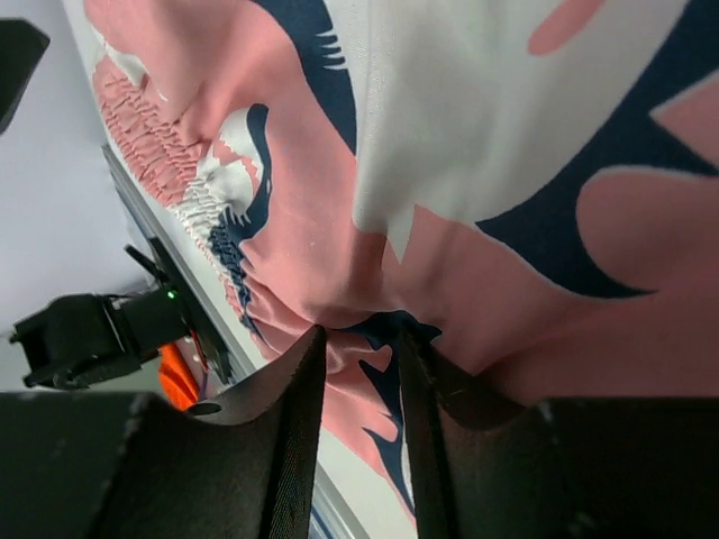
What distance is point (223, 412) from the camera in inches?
2.94

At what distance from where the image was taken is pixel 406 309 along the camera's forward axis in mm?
124

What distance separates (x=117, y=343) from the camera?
0.423m

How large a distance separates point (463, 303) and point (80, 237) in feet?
2.496

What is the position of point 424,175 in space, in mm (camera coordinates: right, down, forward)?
(14, -21, 97)

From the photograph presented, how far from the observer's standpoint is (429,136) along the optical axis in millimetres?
91

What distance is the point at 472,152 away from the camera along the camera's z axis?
0.285 feet

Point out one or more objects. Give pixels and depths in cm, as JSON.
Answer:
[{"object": "pink cloth", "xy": [449, 168], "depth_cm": 9.2}]

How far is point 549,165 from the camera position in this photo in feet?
0.250

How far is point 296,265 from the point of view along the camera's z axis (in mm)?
140

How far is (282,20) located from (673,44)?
0.085 meters

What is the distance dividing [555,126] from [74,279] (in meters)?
0.843

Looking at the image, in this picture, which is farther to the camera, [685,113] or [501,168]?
[501,168]

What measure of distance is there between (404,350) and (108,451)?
3.74 inches

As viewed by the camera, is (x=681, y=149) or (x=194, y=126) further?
(x=194, y=126)

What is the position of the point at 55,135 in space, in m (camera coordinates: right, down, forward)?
(-0.414, -0.180, 0.581)

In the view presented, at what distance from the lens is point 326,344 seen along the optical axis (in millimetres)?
143

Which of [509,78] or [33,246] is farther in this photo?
[33,246]
